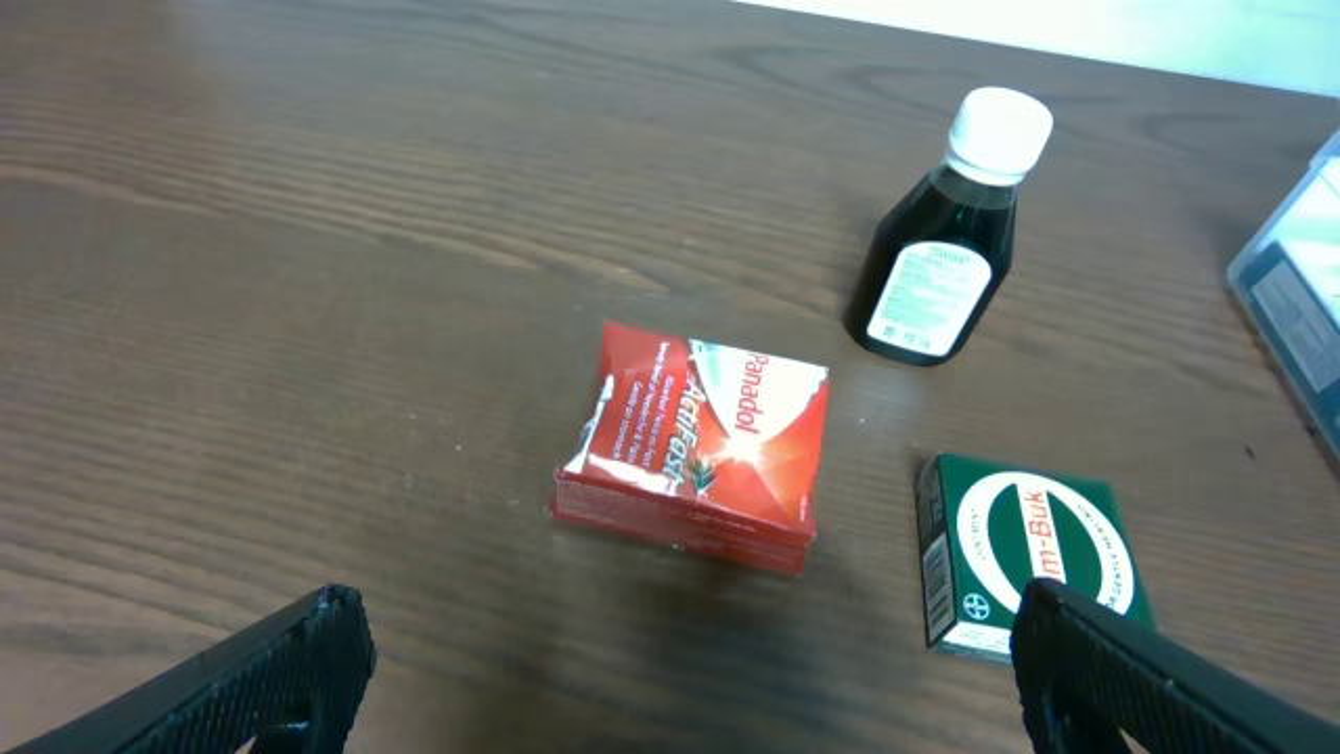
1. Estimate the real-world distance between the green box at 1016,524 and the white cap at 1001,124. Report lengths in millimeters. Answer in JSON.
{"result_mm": 133}
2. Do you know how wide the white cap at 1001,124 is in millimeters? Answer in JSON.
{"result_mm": 30}
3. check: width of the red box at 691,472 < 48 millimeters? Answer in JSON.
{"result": false}
